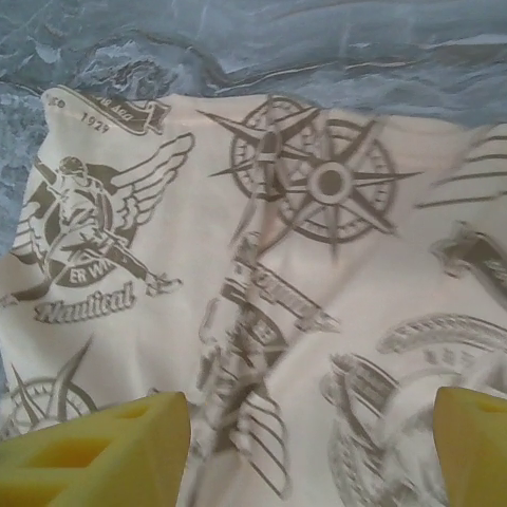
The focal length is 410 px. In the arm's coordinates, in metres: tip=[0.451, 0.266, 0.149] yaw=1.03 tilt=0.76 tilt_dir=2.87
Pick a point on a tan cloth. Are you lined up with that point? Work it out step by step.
Tan cloth: at (288, 263)
Going straight down, the gripper lands at: (372, 390)
Gap right in the image: about -0.042 m
Gap up in the image: about 0.068 m
Image right, in the arm's axes = (cos(yaw), sin(yaw)) = (cos(1.03), sin(1.03)) = (0.515, 0.857)
Image up, in the arm's axes = (-sin(yaw), cos(yaw)) = (-0.857, 0.515)
Move = gap right * image right + gap up * image up = -0.042 * (0.515, 0.857) + 0.068 * (-0.857, 0.515) = (-0.080, -0.001) m
Goal = tip + move = (0.451, 0.266) + (-0.080, -0.001) = (0.371, 0.265) m
Distance to move = sqrt((-0.080)^2 + (-0.001)^2) = 0.080 m
Lined up (within 0.02 m)? 0.080 >= 0.02, so no
